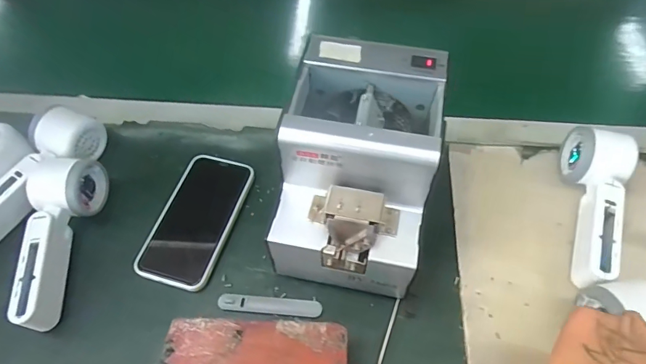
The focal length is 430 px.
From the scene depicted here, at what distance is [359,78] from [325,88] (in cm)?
3.6

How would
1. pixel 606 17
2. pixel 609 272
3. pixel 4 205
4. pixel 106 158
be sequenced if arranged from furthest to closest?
pixel 606 17
pixel 106 158
pixel 4 205
pixel 609 272

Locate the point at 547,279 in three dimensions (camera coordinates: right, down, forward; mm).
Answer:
(212, 91, 401)

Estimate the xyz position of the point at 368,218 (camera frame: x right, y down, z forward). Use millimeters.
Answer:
(35, 28, 330)

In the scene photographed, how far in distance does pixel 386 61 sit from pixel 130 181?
0.976 ft

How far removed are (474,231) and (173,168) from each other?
32.4 centimetres

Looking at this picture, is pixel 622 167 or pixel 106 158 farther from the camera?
pixel 106 158

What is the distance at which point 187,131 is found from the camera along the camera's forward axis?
1.644ft

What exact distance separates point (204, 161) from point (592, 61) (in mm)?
626

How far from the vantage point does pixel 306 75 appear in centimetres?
36.4

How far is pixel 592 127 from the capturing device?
16.89 inches

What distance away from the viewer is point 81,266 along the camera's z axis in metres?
0.42

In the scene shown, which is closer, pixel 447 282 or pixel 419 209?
pixel 419 209

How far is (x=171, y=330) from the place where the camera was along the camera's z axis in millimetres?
338

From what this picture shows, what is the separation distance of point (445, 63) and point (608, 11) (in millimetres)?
477

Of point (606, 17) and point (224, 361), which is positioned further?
point (606, 17)

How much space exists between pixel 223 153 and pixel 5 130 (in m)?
0.22

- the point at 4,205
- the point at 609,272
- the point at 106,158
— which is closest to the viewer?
the point at 609,272

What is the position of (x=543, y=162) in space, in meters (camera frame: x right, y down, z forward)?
(0.244, -0.021, 0.471)

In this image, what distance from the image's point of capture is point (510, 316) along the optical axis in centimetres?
38.4

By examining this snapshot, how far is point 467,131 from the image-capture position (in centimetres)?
50.9

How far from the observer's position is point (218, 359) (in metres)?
0.33

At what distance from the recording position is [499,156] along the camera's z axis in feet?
1.57
